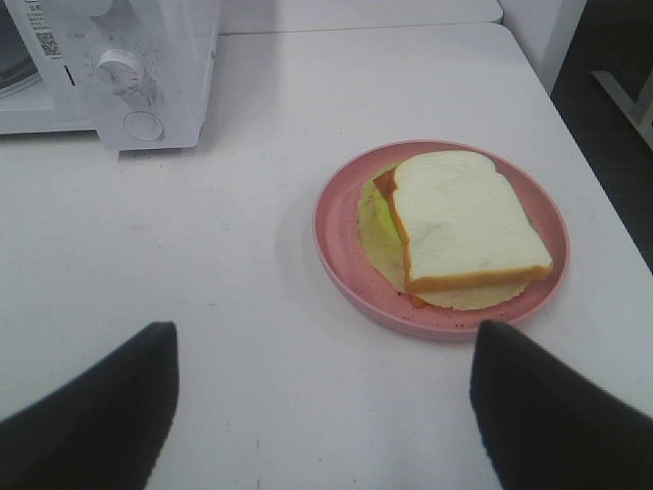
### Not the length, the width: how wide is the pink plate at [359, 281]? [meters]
0.207 meters

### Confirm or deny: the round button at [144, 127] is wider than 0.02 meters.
yes

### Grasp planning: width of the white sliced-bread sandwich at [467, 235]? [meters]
0.104 meters

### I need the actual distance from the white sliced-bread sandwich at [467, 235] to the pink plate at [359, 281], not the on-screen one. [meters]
0.095 meters

